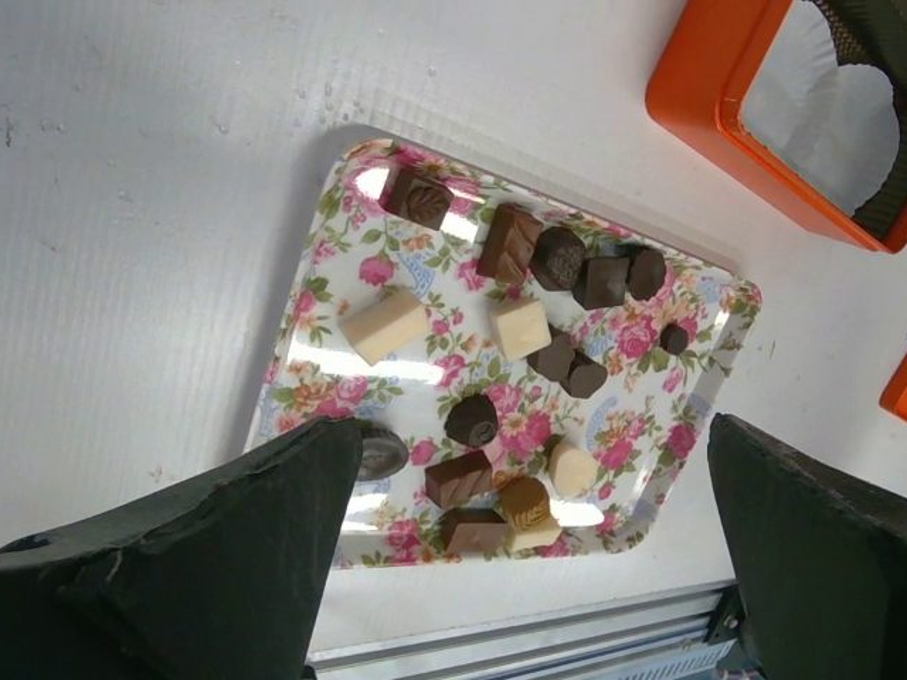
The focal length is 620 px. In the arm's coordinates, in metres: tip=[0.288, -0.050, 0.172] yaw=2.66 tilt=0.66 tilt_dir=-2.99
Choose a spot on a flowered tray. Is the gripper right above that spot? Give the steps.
Flowered tray: pixel (369, 251)
Spot straight below the gripper: (342, 240)
Offset right in the image ~ 0.011 m
Offset up in the image ~ -0.007 m
Image right, in the arm's axes = (cos(yaw), sin(yaw)) = (cos(2.66), sin(2.66)) = (-0.886, 0.463)
Image up, in the arm's axes = (-sin(yaw), cos(yaw)) = (-0.463, -0.886)
Move = offset right * image right + offset up * image up = 0.011 * (-0.886, 0.463) + (-0.007) * (-0.463, -0.886) = (-0.007, 0.011) m
Goal = tip + move = (0.288, -0.050) + (-0.007, 0.011) = (0.281, -0.039) m
Distance to move = sqrt((-0.007)**2 + 0.011**2) = 0.013 m
Lined up (within 0.02 m)? 0.013 < 0.02, so yes
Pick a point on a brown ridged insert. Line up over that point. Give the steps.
Brown ridged insert: pixel (877, 34)
Spot straight below the gripper: (342, 240)
Offset right in the image ~ 0.317 m
Offset up in the image ~ 0.076 m
Image right, in the arm's axes = (cos(yaw), sin(yaw)) = (cos(2.66), sin(2.66)) = (-0.886, 0.463)
Image up, in the arm's axes = (-sin(yaw), cos(yaw)) = (-0.463, -0.886)
Move = offset right * image right + offset up * image up = 0.317 * (-0.886, 0.463) + 0.076 * (-0.463, -0.886) = (-0.316, 0.079) m
Goal = tip + move = (0.288, -0.050) + (-0.316, 0.079) = (-0.028, 0.029) m
Distance to move = sqrt((-0.316)**2 + 0.079**2) = 0.326 m
Lined up already (within 0.02 m)? 0.326 >= 0.02, so no
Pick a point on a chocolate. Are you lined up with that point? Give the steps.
Chocolate: pixel (515, 230)
Spot straight below the gripper: (342, 240)
Offset right in the image ~ 0.078 m
Offset up in the image ~ -0.004 m
Image right, in the arm's axes = (cos(yaw), sin(yaw)) = (cos(2.66), sin(2.66)) = (-0.886, 0.463)
Image up, in the arm's axes = (-sin(yaw), cos(yaw)) = (-0.463, -0.886)
Move = offset right * image right + offset up * image up = 0.078 * (-0.886, 0.463) + (-0.004) * (-0.463, -0.886) = (-0.067, 0.040) m
Goal = tip + move = (0.288, -0.050) + (-0.067, 0.040) = (0.221, -0.010) m
Distance to move = sqrt((-0.067)**2 + 0.040**2) = 0.078 m
Lined up (within 0.02 m)? 0.078 >= 0.02, so no
